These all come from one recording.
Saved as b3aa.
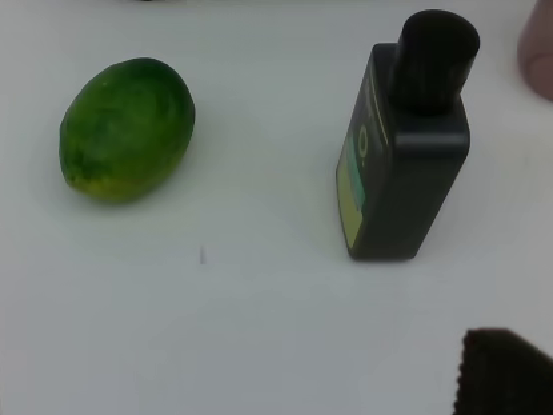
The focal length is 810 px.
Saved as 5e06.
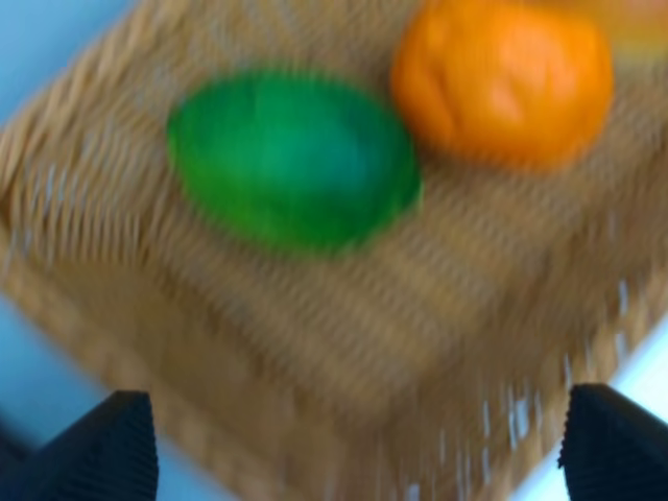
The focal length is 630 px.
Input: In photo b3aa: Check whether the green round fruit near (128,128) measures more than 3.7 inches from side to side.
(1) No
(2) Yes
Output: (1) No
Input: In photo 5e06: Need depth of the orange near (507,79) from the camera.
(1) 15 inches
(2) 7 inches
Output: (2) 7 inches
